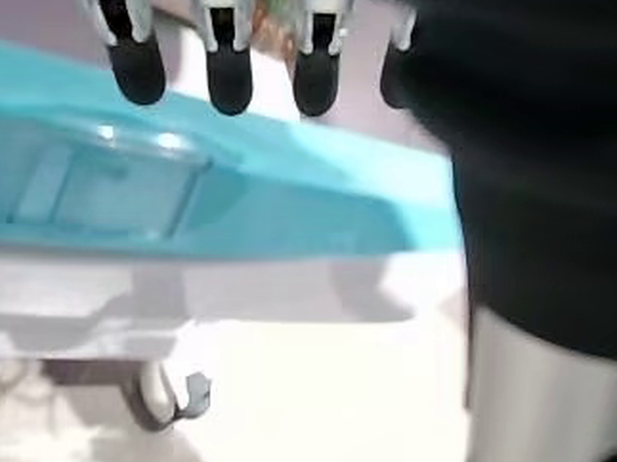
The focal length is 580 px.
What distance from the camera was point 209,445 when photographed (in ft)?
2.35

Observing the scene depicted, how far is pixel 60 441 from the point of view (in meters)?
0.63

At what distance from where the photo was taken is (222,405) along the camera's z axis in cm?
76.4

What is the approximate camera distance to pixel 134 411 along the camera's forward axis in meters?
0.69

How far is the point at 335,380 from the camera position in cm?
89.8

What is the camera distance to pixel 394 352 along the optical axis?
1015 mm

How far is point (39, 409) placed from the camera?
2.089 ft
